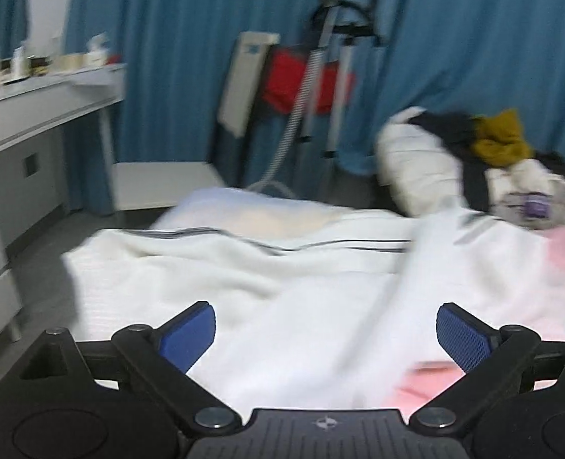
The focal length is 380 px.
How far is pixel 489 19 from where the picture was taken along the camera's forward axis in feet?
4.259

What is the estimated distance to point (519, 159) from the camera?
1.135 meters

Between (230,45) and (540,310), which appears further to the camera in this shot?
(230,45)

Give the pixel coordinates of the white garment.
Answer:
(273, 284)

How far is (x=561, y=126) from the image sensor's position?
1448mm

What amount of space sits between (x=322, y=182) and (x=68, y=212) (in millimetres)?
1384

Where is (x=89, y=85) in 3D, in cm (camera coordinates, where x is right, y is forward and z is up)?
(-74.0, 123.8, 52.7)

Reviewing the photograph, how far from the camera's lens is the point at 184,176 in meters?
1.392

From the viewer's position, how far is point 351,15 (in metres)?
1.220

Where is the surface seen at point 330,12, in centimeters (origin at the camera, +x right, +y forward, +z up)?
(15.6, 120.6, 77.5)

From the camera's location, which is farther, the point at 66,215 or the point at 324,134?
the point at 66,215

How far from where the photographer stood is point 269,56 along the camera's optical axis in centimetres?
112.1

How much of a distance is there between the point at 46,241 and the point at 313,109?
1.402m

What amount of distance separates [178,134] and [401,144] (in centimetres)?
100.3

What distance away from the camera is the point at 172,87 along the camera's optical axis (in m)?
1.606

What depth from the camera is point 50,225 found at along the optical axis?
5.661 ft

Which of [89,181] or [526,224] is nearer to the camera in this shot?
[526,224]

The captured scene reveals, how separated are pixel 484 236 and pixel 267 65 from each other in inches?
35.58
